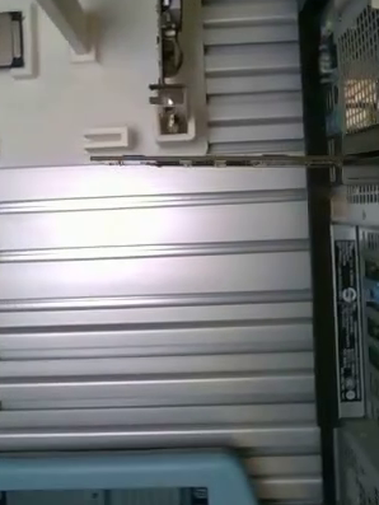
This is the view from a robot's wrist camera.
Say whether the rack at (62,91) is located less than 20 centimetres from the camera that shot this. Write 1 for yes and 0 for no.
0
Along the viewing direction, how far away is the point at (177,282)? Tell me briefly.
Estimated at 40.2 centimetres.
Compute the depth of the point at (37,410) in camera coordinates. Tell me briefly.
The depth is 41.4 centimetres.
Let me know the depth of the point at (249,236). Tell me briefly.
Estimated at 39.8 centimetres.
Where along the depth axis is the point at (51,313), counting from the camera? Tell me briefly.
Somewhere near 40.6 centimetres.
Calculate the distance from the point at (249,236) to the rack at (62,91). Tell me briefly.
About 18.7 centimetres apart.
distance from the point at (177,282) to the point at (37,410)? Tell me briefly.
Around 15.3 centimetres.
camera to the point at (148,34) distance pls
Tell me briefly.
37.7 centimetres.
